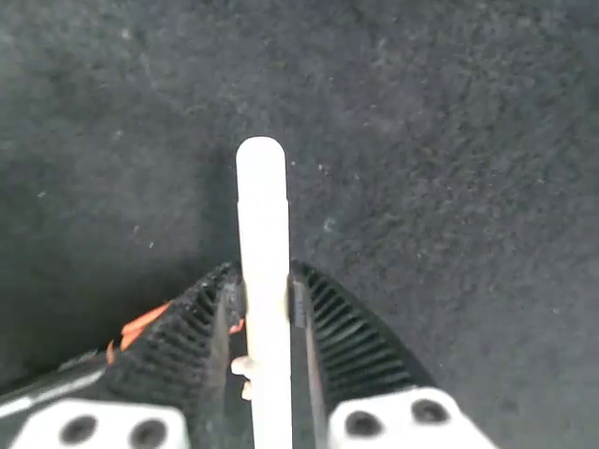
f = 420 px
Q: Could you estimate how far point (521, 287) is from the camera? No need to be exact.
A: 16 cm.
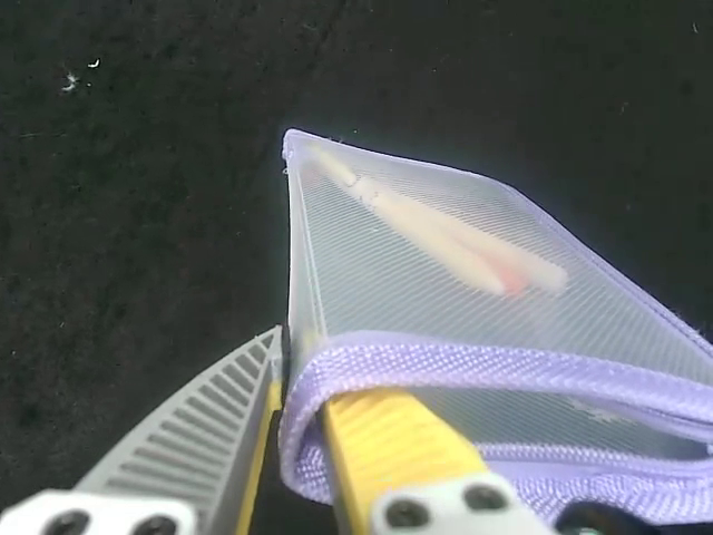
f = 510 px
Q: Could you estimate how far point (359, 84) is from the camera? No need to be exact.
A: 29 cm.
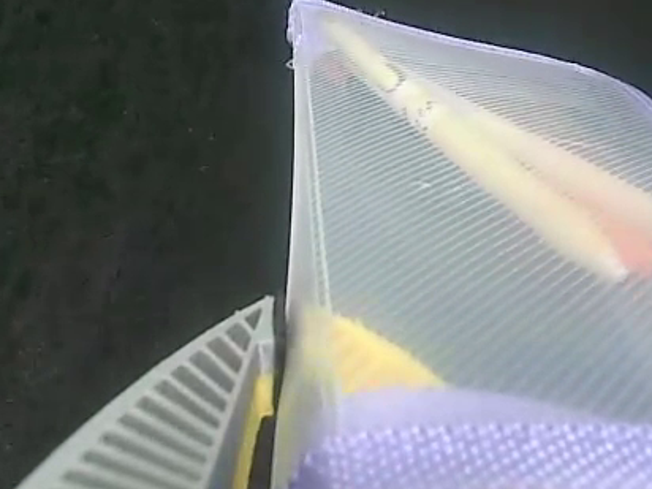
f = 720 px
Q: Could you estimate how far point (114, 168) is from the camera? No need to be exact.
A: 26 cm.
